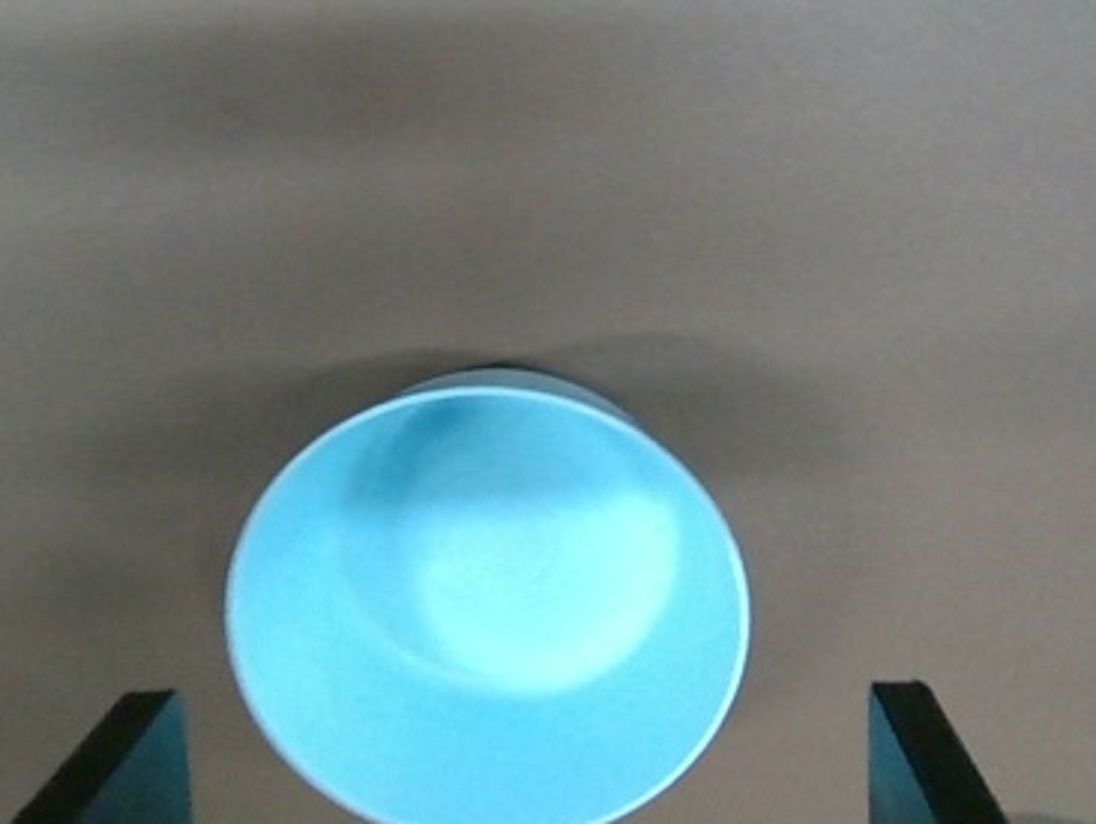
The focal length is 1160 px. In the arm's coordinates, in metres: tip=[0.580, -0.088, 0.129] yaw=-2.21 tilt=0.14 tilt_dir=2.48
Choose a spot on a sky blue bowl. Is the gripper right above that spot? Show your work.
Sky blue bowl: pixel (489, 612)
Where the gripper would land: (558, 399)
Gap right in the picture: about -0.021 m
Gap up in the picture: about -0.063 m
Picture right, in the arm's axes = (cos(yaw), sin(yaw)) = (cos(-2.21), sin(-2.21)) = (-0.597, -0.803)
Picture up, in the arm's axes = (-sin(yaw), cos(yaw)) = (0.803, -0.597)
Move = gap right * picture right + gap up * picture up = -0.021 * (-0.597, -0.803) + (-0.063) * (0.803, -0.597) = (-0.038, 0.054) m
Goal = tip + move = (0.580, -0.088) + (-0.038, 0.054) = (0.542, -0.034) m
Distance to move = sqrt((-0.038)^2 + 0.054^2) = 0.066 m
Lined up (within 0.02 m)? 0.066 >= 0.02, so no
